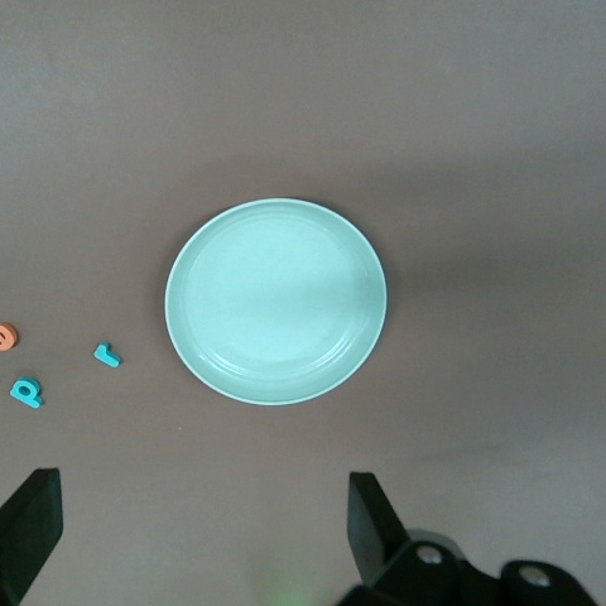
pointing at the round pale mint-green plate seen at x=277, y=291: required horizontal and vertical move
(Unit: inches) Tell me briefly.
Answer:
The move is 1.8 inches right and 1.5 inches up.
Along the gripper's pointing direction, how far is the fingertip plane from the round pale mint-green plate in inches? Tell me briefly.
Answer:
11.7 inches ahead.
